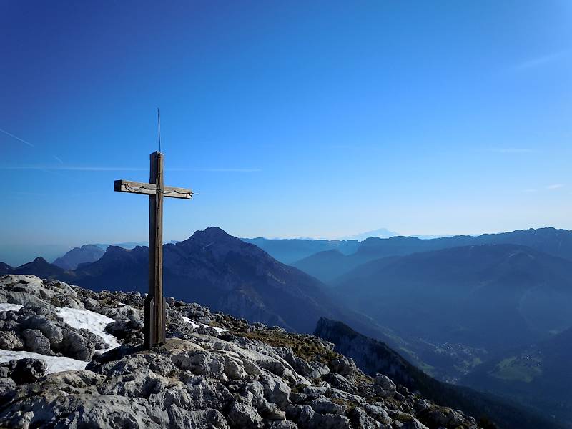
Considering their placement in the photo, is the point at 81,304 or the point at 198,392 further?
the point at 81,304

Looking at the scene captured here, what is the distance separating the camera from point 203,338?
16766 millimetres

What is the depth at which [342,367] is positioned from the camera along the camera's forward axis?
26.9 m

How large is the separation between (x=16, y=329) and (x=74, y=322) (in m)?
3.40

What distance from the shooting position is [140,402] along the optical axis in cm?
959

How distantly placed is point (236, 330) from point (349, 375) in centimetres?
966

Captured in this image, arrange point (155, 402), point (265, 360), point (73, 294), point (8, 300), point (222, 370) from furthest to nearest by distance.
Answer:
point (73, 294) → point (8, 300) → point (265, 360) → point (222, 370) → point (155, 402)

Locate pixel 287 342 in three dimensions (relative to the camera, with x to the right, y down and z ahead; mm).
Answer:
(86, 10302, 29531)

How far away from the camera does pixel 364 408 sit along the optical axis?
1400cm

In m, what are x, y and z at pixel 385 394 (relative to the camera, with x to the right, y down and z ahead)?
(5.84, 10.53, 21.55)

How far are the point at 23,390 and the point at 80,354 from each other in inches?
248

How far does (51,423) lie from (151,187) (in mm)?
8003

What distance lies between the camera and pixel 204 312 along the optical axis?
1281 inches

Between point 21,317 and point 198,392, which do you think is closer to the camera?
point 198,392

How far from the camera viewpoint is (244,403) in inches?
437

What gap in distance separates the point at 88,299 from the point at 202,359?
46.1ft

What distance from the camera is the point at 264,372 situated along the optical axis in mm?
13969

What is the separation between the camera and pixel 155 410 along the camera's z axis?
9.56m

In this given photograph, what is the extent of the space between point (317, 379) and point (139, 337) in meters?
9.12

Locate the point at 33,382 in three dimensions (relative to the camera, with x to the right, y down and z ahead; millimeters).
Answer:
(-7815, 5184, 11375)

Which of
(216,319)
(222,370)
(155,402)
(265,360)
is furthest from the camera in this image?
(216,319)

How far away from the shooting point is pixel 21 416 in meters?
8.05

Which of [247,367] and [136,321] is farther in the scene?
[136,321]
